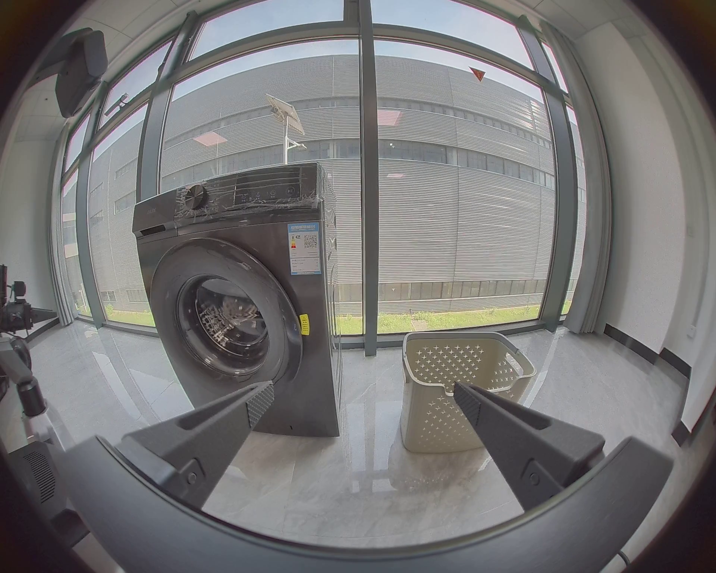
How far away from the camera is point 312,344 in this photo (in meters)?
0.45

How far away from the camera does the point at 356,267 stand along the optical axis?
1.04 meters

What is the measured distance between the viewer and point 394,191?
3.003ft

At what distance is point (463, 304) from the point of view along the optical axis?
1125mm

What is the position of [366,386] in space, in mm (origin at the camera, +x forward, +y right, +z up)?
(830, 37, -460)

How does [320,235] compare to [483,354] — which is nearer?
[320,235]

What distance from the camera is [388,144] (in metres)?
0.83

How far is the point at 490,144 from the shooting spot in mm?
841

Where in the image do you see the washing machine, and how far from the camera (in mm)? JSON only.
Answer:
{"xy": [239, 298], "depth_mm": 474}

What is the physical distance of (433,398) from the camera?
417 mm

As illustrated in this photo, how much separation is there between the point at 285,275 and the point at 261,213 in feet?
0.46

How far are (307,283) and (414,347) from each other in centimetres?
43.3

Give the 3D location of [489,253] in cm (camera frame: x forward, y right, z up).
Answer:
(103.3, 79.6, 19.8)

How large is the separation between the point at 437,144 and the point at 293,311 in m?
1.07

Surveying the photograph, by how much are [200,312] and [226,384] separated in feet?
0.78

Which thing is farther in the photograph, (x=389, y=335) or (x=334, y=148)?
(x=389, y=335)

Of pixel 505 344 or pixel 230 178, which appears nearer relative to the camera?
pixel 230 178

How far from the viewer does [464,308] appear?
1132 mm
